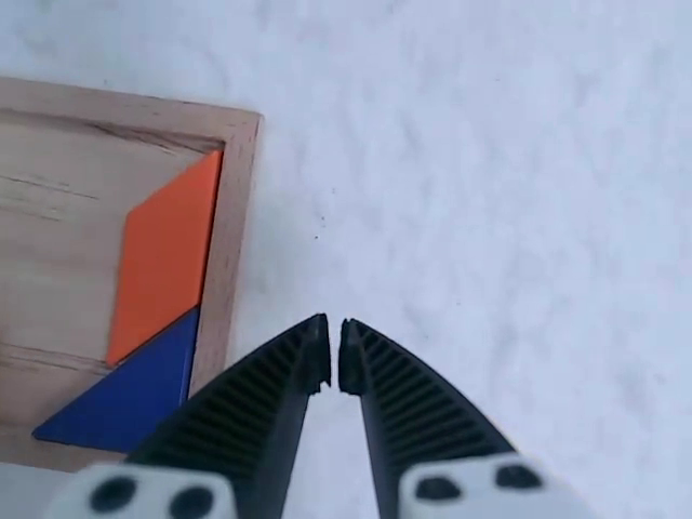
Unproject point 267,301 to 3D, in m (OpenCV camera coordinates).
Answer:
(-0.030, 0.013, 0.159)

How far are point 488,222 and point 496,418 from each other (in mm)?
65

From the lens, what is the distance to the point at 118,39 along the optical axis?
15.3 centimetres

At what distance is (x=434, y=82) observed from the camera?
0.155 m

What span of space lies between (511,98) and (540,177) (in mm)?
27

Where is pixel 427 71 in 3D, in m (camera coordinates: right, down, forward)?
(0.022, -0.059, 0.154)

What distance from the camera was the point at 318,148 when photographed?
0.156m

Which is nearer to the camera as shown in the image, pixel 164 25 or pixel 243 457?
pixel 243 457

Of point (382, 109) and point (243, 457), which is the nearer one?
point (243, 457)

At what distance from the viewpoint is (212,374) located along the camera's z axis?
0.510ft

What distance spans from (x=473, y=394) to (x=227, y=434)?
96 mm

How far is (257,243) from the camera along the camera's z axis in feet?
0.518

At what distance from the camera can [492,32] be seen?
153mm

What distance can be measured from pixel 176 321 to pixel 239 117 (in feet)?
0.222

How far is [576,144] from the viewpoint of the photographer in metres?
0.156

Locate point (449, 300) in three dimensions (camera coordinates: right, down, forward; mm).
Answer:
(29, 13, 159)

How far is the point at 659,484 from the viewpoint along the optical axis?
6.42 inches

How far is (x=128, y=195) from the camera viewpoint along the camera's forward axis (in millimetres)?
156

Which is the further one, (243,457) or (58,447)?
(58,447)

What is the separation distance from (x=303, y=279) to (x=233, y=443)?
7.8 centimetres

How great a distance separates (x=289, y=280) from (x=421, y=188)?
0.171ft
